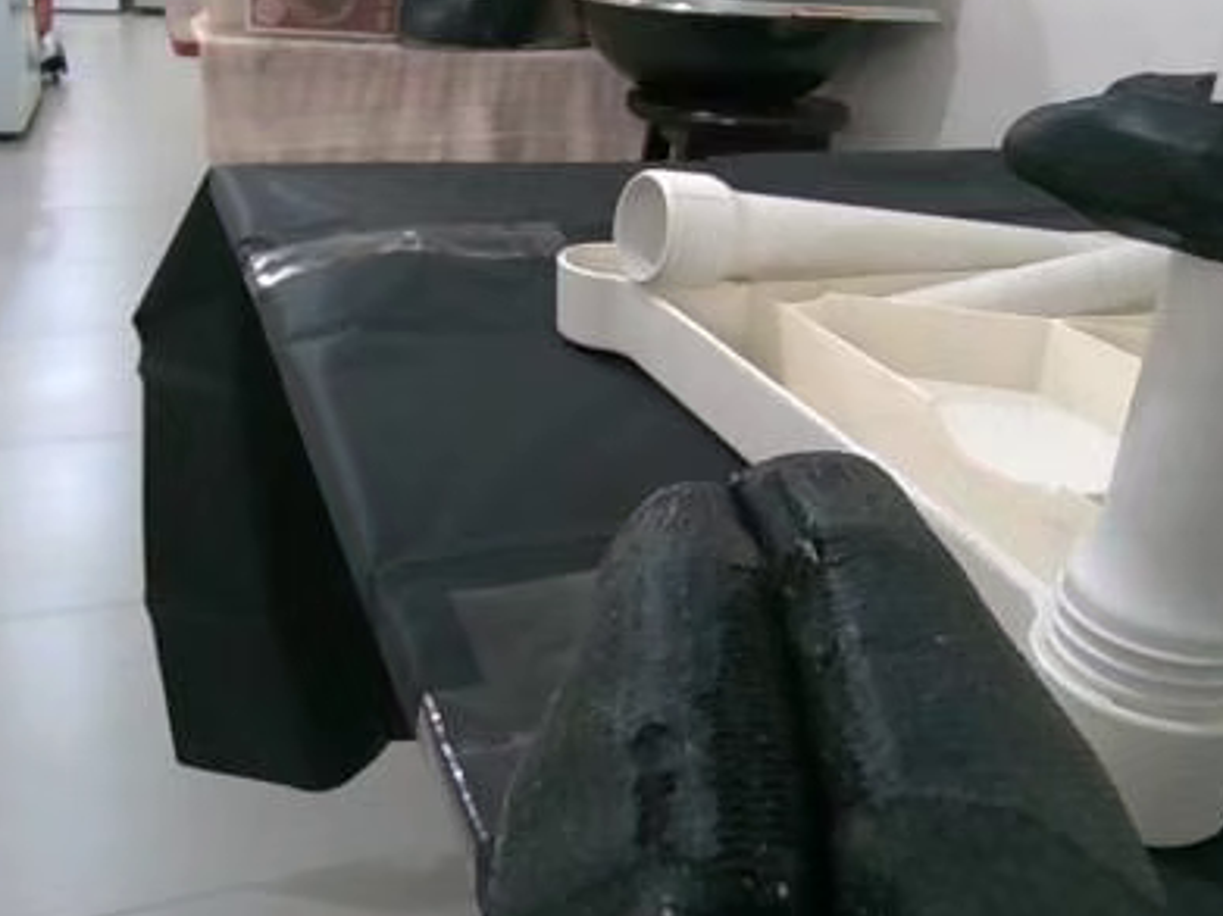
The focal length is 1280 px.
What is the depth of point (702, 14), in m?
1.312
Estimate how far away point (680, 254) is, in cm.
53.7
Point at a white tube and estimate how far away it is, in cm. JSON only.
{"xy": [683, 226], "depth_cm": 53.5}
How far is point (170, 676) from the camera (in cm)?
99.5
